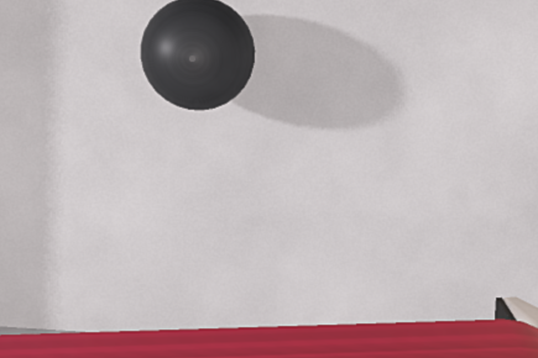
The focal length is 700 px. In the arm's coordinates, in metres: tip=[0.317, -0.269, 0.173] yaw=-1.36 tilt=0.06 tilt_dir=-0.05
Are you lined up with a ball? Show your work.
Ball: at (197, 53)
Going straight down, the gripper lands at: (252, 172)
Error right in the picture ≈ -0.014 m
Error up in the picture ≈ 0.047 m
Picture right, in the arm's axes = (cos(yaw), sin(yaw)) = (cos(-1.36), sin(-1.36)) = (0.209, -0.978)
Picture up, in the arm's axes = (-sin(yaw), cos(yaw)) = (0.978, 0.209)
Move = error right * picture right + error up * picture up = -0.014 * (0.209, -0.978) + 0.047 * (0.978, 0.209) = (0.043, 0.024) m
Target = tip + move = (0.317, -0.269) + (0.043, 0.024) = (0.360, -0.245) m
Length of the move = sqrt(0.043^2 + 0.024^2) = 0.049 m
Lined up (within 0.02 m)? 0.049 >= 0.02, so no
